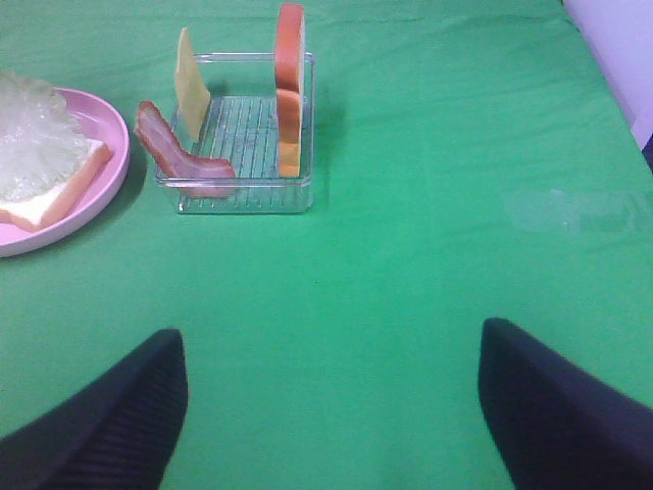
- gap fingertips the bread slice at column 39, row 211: 15.8 inches
